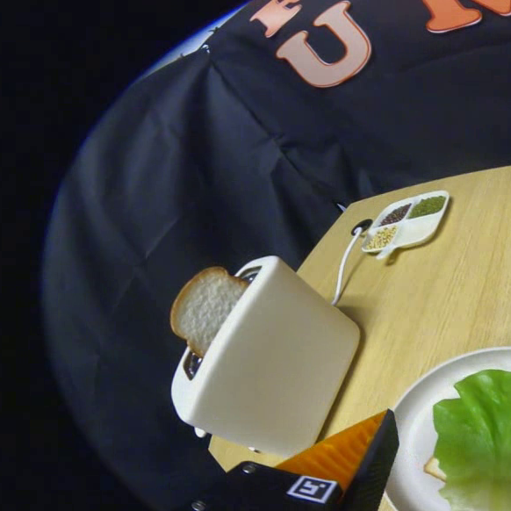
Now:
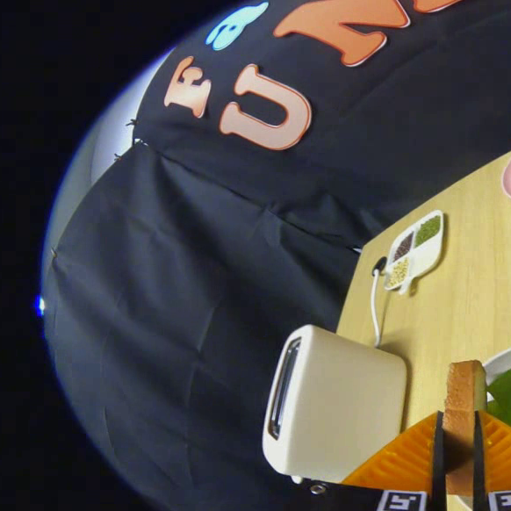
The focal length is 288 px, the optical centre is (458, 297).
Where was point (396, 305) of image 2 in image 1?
[367, 270]
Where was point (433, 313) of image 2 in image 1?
[407, 289]
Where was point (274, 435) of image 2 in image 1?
[189, 374]
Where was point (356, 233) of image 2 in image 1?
[346, 190]
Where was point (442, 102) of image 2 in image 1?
[500, 93]
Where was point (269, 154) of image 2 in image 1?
[304, 88]
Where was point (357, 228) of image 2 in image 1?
[349, 185]
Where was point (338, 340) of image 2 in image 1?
[298, 283]
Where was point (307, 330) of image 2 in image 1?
[271, 261]
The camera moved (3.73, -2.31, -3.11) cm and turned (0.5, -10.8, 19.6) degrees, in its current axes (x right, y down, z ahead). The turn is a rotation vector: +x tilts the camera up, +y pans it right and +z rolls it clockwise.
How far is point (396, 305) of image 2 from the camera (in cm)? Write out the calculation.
In image 1: (367, 270)
Lens distortion: too large to triangulate
Depth ≈ 51.7 cm
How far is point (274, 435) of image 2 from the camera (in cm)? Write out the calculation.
In image 1: (189, 374)
Lens distortion: too large to triangulate
Depth ≈ 24.4 cm
